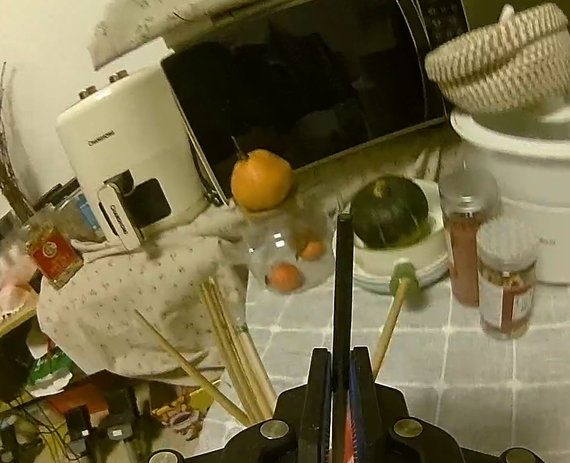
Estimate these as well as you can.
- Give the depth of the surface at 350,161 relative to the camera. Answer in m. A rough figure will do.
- 0.56 meters
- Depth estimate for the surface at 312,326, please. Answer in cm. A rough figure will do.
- 43 centimeters
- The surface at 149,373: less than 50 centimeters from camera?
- no
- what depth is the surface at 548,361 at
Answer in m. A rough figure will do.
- 0.26 meters
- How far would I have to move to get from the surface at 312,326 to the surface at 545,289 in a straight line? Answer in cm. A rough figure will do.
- 28 centimeters
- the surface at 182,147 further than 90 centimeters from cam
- no
